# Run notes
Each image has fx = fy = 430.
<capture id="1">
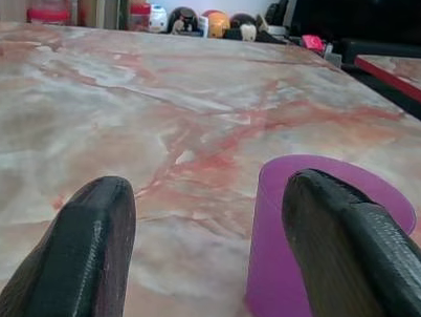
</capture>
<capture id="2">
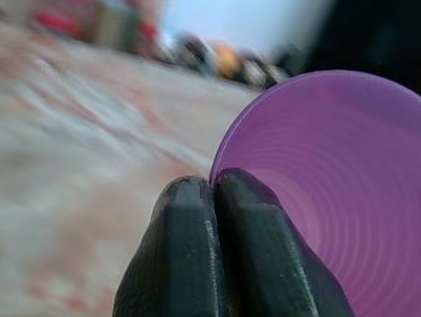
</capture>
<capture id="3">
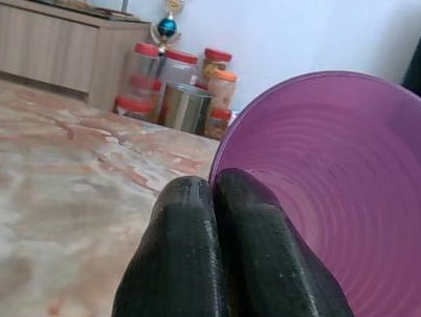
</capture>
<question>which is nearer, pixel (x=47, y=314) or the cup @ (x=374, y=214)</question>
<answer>The cup @ (x=374, y=214).</answer>
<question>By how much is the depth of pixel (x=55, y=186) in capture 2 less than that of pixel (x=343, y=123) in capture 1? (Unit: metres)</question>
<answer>0.192 m.</answer>
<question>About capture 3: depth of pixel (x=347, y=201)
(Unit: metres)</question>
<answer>0.147 m.</answer>
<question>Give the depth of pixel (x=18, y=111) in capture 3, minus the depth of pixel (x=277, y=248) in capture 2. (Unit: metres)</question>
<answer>0.637 m.</answer>
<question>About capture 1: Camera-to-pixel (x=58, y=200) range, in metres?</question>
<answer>0.306 m.</answer>
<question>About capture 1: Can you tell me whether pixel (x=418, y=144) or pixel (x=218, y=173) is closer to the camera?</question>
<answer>Pixel (x=218, y=173).</answer>
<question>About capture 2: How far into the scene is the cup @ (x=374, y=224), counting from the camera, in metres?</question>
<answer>0.138 m.</answer>
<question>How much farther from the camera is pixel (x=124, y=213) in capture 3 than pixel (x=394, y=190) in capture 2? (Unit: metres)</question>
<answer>0.326 m.</answer>
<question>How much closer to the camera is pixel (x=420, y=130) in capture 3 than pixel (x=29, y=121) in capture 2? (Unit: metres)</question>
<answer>0.308 m.</answer>
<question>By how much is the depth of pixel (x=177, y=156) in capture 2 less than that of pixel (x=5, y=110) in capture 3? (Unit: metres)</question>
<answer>0.223 m.</answer>
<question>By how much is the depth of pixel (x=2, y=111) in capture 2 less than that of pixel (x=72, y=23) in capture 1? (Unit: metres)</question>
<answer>0.755 m.</answer>
